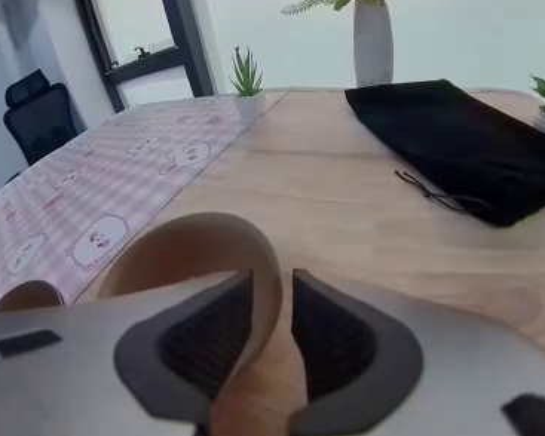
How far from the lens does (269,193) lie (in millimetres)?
243

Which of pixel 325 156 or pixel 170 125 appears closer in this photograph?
pixel 325 156

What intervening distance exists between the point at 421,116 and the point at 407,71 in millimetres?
589

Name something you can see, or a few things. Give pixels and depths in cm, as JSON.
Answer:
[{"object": "black drawstring pouch", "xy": [472, 146], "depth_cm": 20.8}]

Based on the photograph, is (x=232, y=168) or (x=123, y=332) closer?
(x=123, y=332)

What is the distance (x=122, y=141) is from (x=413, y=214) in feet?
1.978

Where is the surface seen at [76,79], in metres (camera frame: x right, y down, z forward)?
(-1.365, -0.857, 1.030)

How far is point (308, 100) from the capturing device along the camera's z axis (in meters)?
0.432

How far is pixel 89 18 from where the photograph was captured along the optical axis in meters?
0.857

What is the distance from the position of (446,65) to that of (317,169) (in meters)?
0.801

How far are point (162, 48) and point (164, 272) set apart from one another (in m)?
1.359

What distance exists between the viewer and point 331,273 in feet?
0.549

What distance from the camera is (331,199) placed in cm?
21.9

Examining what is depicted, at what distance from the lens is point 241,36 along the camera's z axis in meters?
0.770

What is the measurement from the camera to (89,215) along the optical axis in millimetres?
273

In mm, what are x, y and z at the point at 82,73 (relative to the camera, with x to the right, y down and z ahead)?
(-1344, -913, 1045)

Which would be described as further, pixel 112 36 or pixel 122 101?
pixel 122 101

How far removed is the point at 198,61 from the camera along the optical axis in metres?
0.856
